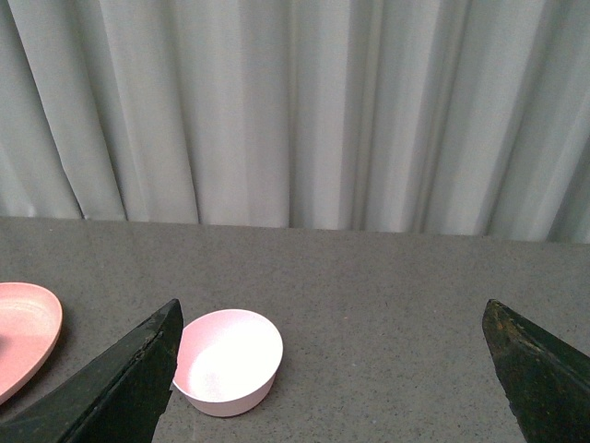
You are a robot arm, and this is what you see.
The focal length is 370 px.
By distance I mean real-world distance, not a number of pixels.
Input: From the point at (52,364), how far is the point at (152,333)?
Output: From the point at (52,364) to the point at (152,333) it is 45.3 cm.
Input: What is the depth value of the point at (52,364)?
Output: The point at (52,364) is at a depth of 43.0 cm.
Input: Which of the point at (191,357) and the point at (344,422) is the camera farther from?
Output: For the point at (191,357) versus the point at (344,422), the deeper object is the point at (191,357).
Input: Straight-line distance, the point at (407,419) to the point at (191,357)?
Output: The straight-line distance between the point at (407,419) and the point at (191,357) is 24.5 cm.
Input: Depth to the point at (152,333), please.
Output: The distance between the lens and the point at (152,333) is 8.2 cm.
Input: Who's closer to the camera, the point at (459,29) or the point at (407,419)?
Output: Out of the point at (459,29) and the point at (407,419), closest to the camera is the point at (407,419).
